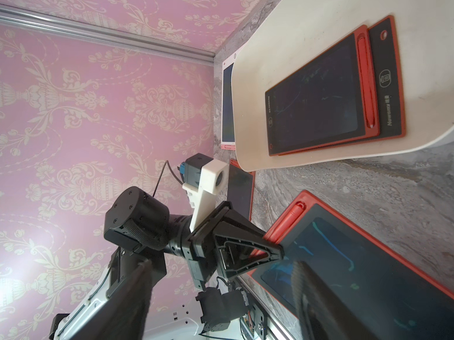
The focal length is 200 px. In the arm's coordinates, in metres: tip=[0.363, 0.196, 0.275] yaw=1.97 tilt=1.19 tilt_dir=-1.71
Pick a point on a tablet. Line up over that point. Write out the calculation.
Tablet: pixel (320, 105)
Where the gripper would land: (450, 218)
Offset right in the image ≈ -0.140 m
Offset up in the image ≈ 0.148 m
Image right, in the arm's axes = (cos(yaw), sin(yaw)) = (cos(1.97), sin(1.97)) = (-0.389, 0.921)
Image up, in the arm's axes = (-sin(yaw), cos(yaw)) = (-0.921, -0.389)
Move = offset right * image right + offset up * image up = -0.140 * (-0.389, 0.921) + 0.148 * (-0.921, -0.389) = (-0.082, -0.187) m
New position = tip + move = (0.363, 0.196) + (-0.082, -0.187) = (0.281, 0.009) m
Distance to move = sqrt((-0.082)^2 + (-0.187)^2) = 0.204 m
Lined up before the move (within 0.02 m)? 0.204 >= 0.02, so no
